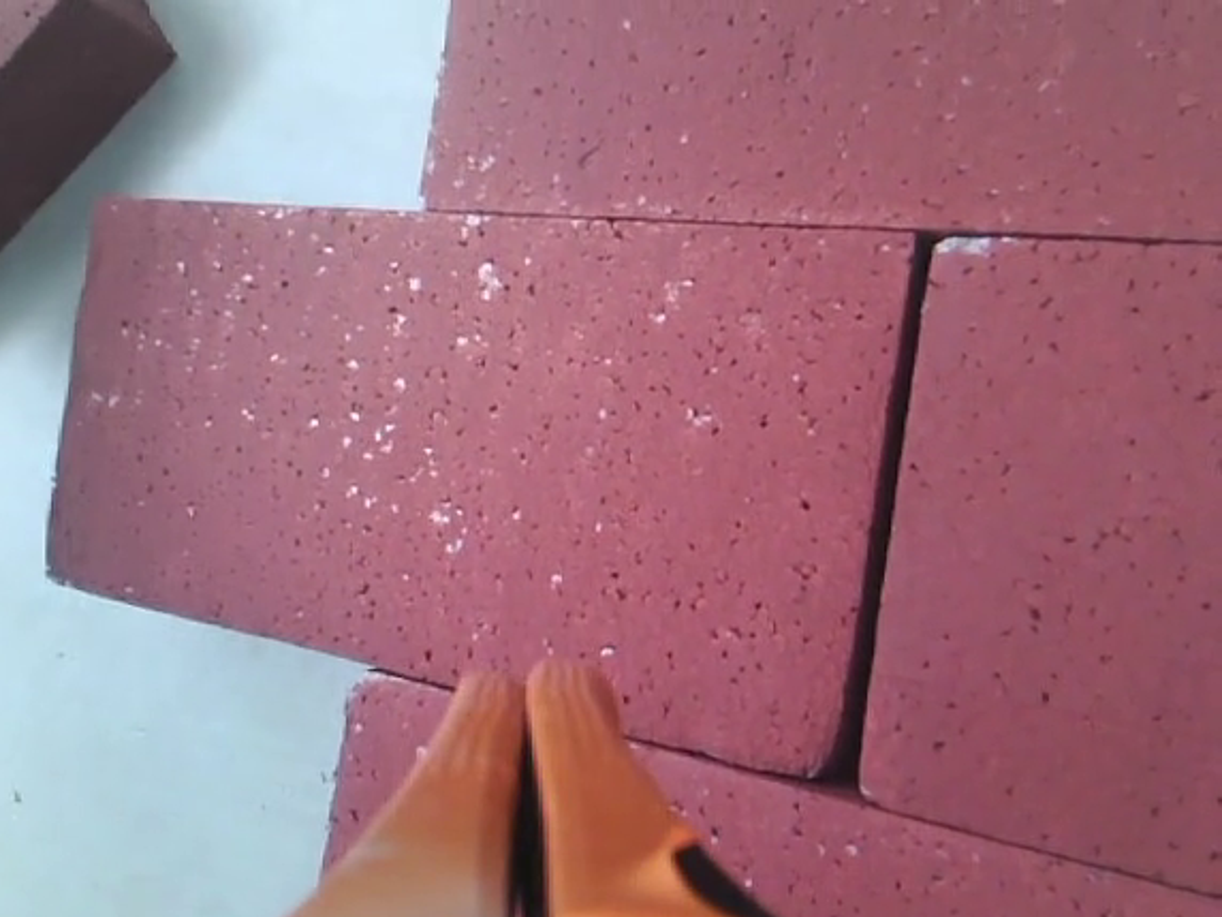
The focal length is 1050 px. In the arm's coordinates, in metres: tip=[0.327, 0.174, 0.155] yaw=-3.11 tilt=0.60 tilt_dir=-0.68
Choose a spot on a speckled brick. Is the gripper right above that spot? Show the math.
Speckled brick: pixel (1043, 715)
Where the gripper would land: (778, 629)
Gap right in the picture ≈ 0.051 m
Gap up in the picture ≈ -0.013 m
Picture right, in the arm's axes = (cos(yaw), sin(yaw)) = (cos(-3.11), sin(-3.11)) = (-1.000, -0.032)
Picture up, in the arm's axes = (-sin(yaw), cos(yaw)) = (0.032, -1.000)
Move = gap right * picture right + gap up * picture up = 0.051 * (-1.000, -0.032) + (-0.013) * (0.032, -1.000) = (-0.051, 0.011) m
New position = tip + move = (0.327, 0.174) + (-0.051, 0.011) = (0.276, 0.185) m
Length of the move = sqrt((-0.051)^2 + 0.011^2) = 0.052 m
Lined up (within 0.02 m)? 0.052 >= 0.02, so no
